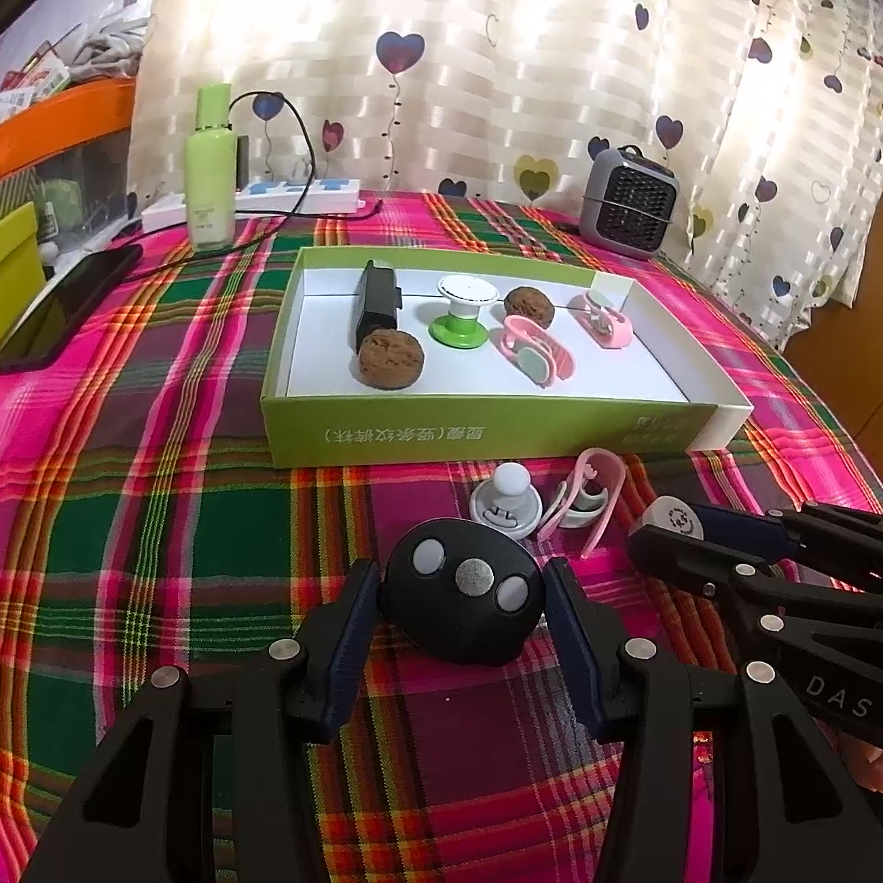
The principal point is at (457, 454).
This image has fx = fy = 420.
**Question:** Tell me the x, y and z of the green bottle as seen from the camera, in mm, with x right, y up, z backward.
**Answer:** (-197, 252, -217)

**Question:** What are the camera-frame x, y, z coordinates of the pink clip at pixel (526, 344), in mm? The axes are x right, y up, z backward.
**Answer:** (35, 63, -217)

